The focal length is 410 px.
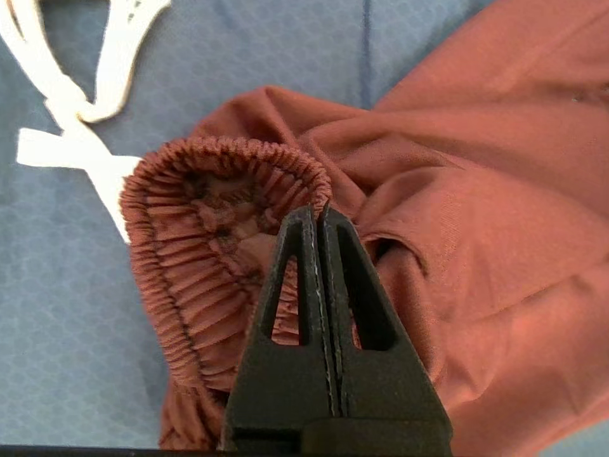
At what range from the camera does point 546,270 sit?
0.699 feet

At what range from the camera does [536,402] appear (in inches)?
8.82

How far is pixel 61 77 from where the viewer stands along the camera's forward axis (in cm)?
14.7

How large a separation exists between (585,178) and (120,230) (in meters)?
0.236

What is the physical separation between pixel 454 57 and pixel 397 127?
48mm

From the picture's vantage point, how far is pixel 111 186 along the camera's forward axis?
160mm

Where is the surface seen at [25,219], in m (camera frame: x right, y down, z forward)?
(-0.111, -0.004, 0.156)

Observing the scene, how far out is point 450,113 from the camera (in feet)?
0.646

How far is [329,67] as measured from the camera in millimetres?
190

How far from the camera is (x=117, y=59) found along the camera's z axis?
0.497 ft

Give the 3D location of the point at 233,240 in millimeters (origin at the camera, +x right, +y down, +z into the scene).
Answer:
(-30, 5, 169)

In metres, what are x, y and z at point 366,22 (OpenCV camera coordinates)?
(0.028, -0.095, 0.194)

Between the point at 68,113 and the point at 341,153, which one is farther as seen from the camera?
the point at 341,153

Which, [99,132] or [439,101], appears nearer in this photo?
[99,132]

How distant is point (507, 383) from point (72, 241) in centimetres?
22.4

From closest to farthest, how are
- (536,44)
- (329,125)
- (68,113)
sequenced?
(68,113), (329,125), (536,44)

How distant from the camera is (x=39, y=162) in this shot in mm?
153

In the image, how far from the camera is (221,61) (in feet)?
0.566

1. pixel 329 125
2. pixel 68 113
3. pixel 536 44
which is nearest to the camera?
pixel 68 113

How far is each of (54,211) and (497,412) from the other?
0.762 ft

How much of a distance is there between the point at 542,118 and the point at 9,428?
292 mm

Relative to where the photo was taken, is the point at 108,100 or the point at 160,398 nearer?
the point at 108,100

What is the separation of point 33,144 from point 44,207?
25 millimetres
